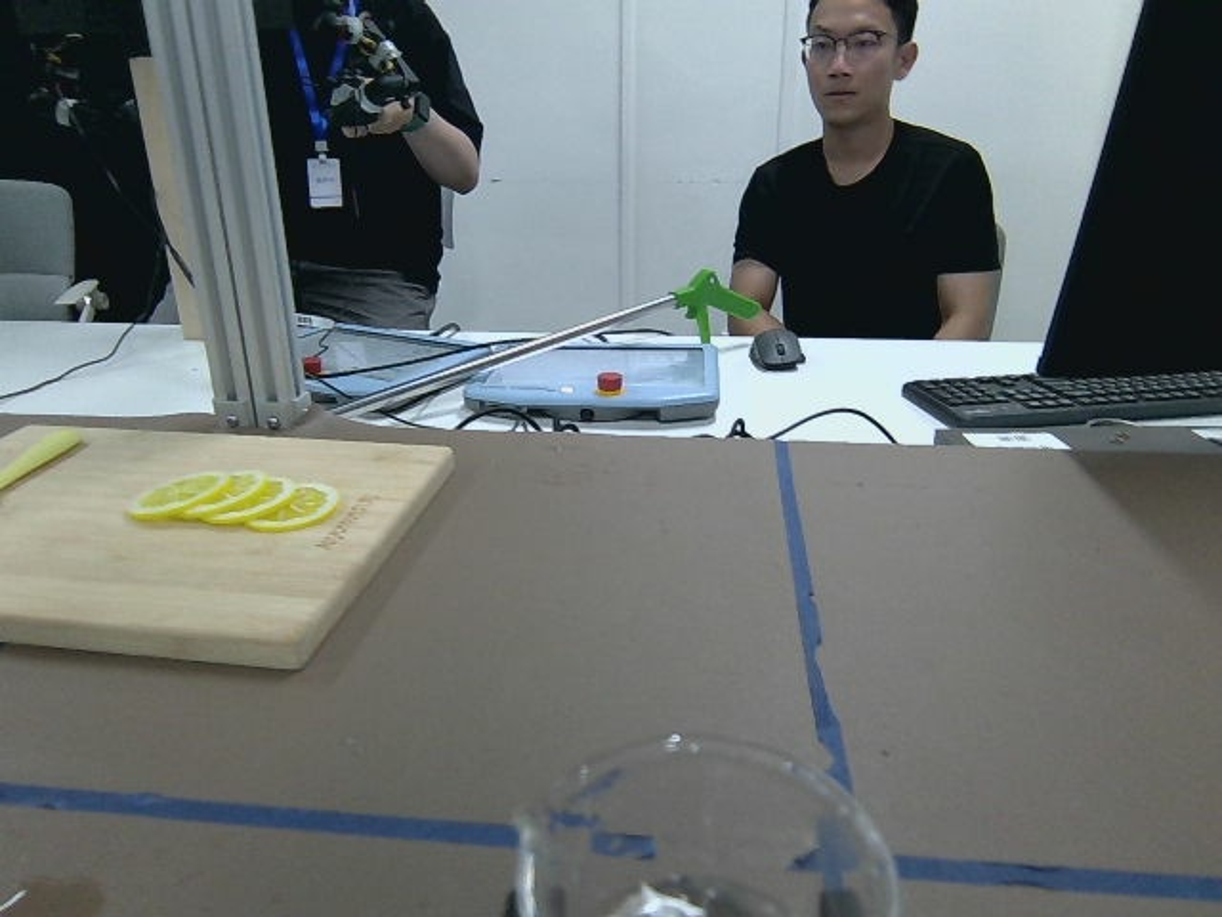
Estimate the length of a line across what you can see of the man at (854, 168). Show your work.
Physical span ≈ 40.1 cm
Edge pixels: (761, 166), (986, 171)
Apparent span = √((986 − 761)² + (171 − 166)²) = 225 px
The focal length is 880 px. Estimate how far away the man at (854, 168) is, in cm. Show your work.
Depth = focal length × physical span ÷ apparent span = 880 × 40.1 ÷ 225 = 156.8 cm
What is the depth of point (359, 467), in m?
0.58
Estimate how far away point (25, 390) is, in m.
1.11
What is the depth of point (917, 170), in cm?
153.6
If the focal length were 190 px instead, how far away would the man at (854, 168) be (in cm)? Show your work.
Depth = focal length × physical span ÷ apparent span = 190 × 40.1 ÷ 225 = 33.9 cm
